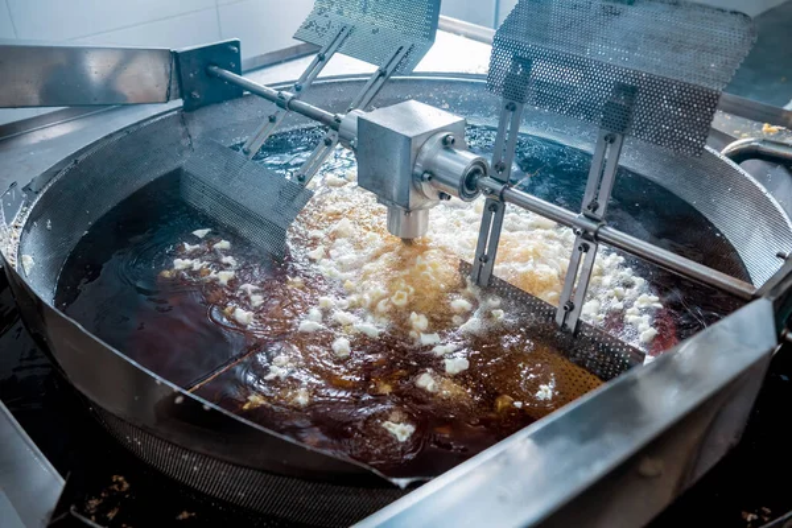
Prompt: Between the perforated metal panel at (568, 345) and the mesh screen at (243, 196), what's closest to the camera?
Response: the perforated metal panel

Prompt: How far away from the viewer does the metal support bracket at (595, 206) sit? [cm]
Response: approx. 113.2 centimetres

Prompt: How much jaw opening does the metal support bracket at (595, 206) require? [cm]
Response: approx. 3.0 centimetres

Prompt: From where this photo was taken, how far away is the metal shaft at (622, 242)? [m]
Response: approx. 1.107 metres

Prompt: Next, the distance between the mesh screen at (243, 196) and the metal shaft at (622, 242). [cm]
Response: approx. 65.1 centimetres

